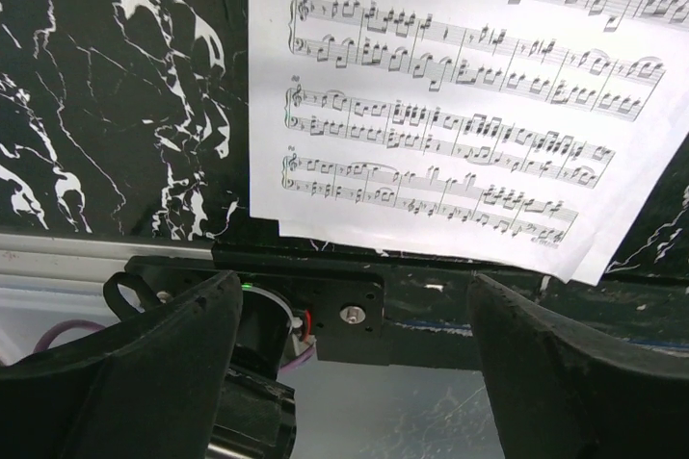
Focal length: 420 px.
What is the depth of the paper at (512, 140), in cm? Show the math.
Real size ≈ 22.9 cm
Opposite edges: (251, 140), (682, 140)
Apparent size = 682 - 251 = 431 px
Depth = focal length × real size / apparent size = 420 × 22.9 / 431 = 22.3 cm
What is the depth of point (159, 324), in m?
0.094
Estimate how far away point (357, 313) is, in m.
0.330
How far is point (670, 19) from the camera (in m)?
0.178
